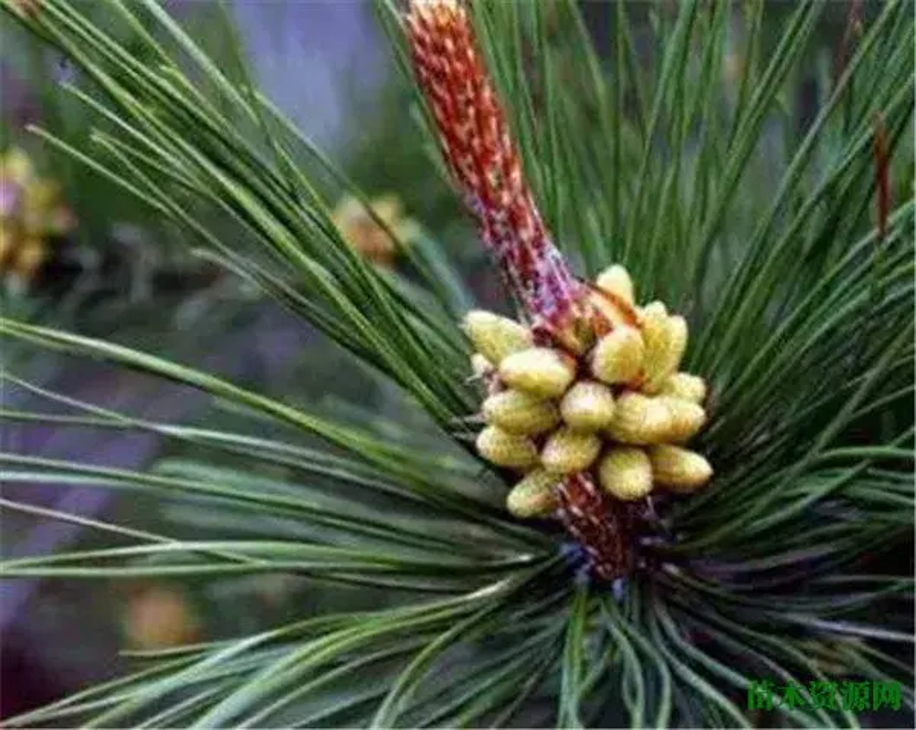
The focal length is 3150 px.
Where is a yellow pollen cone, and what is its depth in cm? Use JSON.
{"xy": [664, 352], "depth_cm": 63.2}
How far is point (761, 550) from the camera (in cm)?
68.2
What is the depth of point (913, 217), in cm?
64.3
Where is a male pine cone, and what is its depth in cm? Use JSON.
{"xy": [593, 402], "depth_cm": 62.1}
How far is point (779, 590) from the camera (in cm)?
70.3
